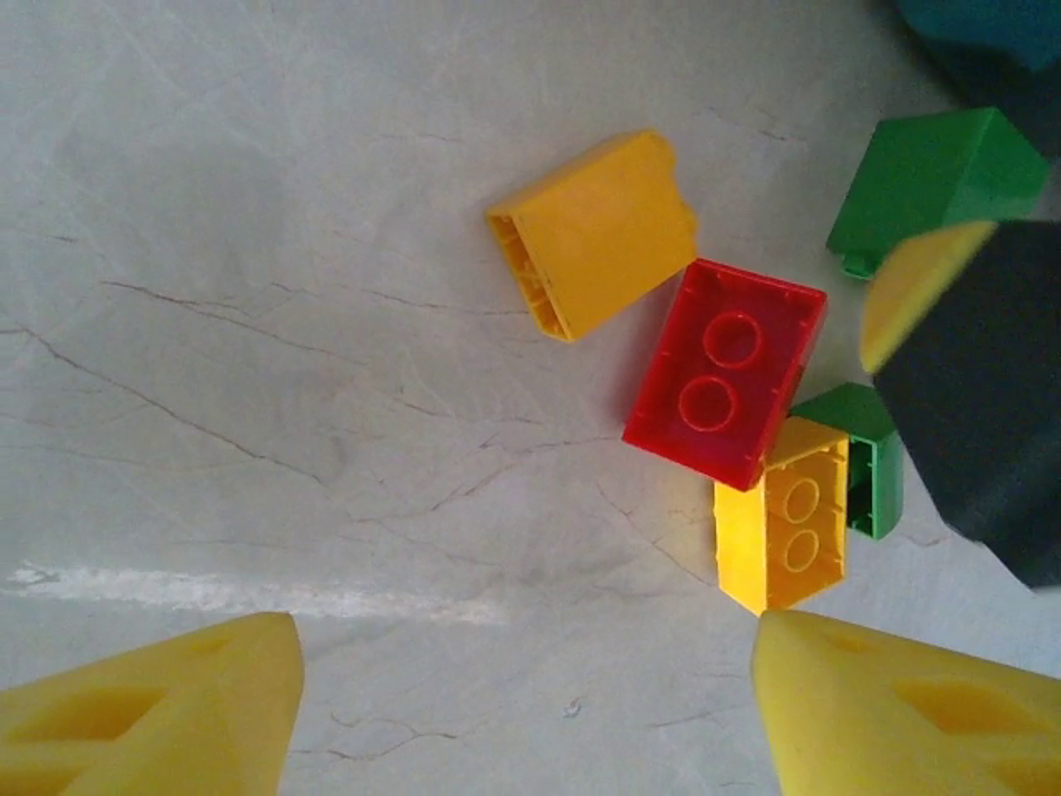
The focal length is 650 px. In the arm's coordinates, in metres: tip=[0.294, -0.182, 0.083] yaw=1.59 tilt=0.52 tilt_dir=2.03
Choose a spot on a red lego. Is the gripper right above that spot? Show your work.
Red lego: pixel (731, 357)
Where the gripper would land: (393, 496)
Error right in the image: about 0.075 m
Error up in the image: about 0.029 m
Image right, in the arm's axes = (cos(yaw), sin(yaw)) = (cos(1.59), sin(1.59)) = (-0.019, 1.000)
Image up, in the arm's axes = (-sin(yaw), cos(yaw)) = (-1.000, -0.019)
Move = error right * image right + error up * image up = 0.075 * (-0.019, 1.000) + 0.029 * (-1.000, -0.019) = (-0.030, 0.074) m
Target = tip + move = (0.294, -0.182) + (-0.030, 0.074) = (0.264, -0.108) m
Length of the move = sqrt((-0.030)^2 + 0.074^2) = 0.080 m
Lined up (within 0.02 m)? 0.080 >= 0.02, so no
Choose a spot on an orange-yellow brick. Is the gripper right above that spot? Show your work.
Orange-yellow brick: pixel (780, 531)
Where the gripper would land: (393, 496)
Error right in the image: about 0.100 m
Error up in the image: about -0.022 m
Image right, in the arm's axes = (cos(yaw), sin(yaw)) = (cos(1.59), sin(1.59)) = (-0.019, 1.000)
Image up, in the arm's axes = (-sin(yaw), cos(yaw)) = (-1.000, -0.019)
Move = error right * image right + error up * image up = 0.100 * (-0.019, 1.000) + (-0.022) * (-1.000, -0.019) = (0.020, 0.100) m
Target = tip + move = (0.294, -0.182) + (0.020, 0.100) = (0.314, -0.082) m
Length of the move = sqrt(0.020^2 + 0.100^2) = 0.102 m
Lined up (within 0.02 m)? 0.102 >= 0.02, so no
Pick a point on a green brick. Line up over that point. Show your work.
Green brick: pixel (955, 166)
Where the gripper would land: (393, 496)
Error right in the image: about 0.136 m
Error up in the image: about 0.072 m
Image right, in the arm's axes = (cos(yaw), sin(yaw)) = (cos(1.59), sin(1.59)) = (-0.019, 1.000)
Image up, in the arm's axes = (-sin(yaw), cos(yaw)) = (-1.000, -0.019)
Move = error right * image right + error up * image up = 0.136 * (-0.019, 1.000) + 0.072 * (-1.000, -0.019) = (-0.075, 0.135) m
Target = tip + move = (0.294, -0.182) + (-0.075, 0.135) = (0.219, -0.047) m
Length of the move = sqrt((-0.075)^2 + 0.135^2) = 0.154 m
Lined up before the move (within 0.02 m)? 0.154 >= 0.02, so no
